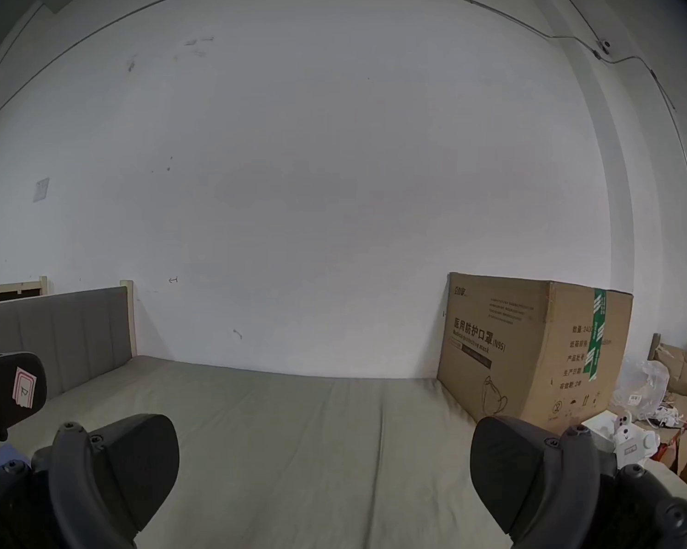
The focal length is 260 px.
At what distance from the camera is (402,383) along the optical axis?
3.438 feet

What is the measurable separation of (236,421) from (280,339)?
1.498ft

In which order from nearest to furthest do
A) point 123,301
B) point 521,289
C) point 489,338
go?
1. point 521,289
2. point 489,338
3. point 123,301

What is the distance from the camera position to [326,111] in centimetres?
106.0

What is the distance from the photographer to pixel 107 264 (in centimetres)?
101.0

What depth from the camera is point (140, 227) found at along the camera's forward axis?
3.350 ft

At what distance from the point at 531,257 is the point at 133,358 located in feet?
6.754

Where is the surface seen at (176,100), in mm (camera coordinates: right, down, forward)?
(-867, -966, 1012)

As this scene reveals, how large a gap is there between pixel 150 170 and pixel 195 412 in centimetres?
115.4

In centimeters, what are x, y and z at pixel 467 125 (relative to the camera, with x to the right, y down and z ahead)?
(62.6, -75.4, 109.4)

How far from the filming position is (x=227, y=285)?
105.5cm

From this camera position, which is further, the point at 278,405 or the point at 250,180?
the point at 250,180

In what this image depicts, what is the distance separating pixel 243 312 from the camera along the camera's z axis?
1.062 metres

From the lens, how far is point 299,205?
1.065 meters

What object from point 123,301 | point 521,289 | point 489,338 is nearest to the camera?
point 521,289

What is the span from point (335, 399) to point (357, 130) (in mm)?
1125

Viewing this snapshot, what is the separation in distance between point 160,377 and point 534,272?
181.5 centimetres

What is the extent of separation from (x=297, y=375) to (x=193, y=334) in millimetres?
524

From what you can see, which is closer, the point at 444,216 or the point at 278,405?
the point at 278,405

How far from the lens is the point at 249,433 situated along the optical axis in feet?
1.979

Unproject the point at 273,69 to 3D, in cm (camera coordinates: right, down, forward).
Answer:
(-32.9, -105.5, 103.9)

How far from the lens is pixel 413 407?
2.732 feet
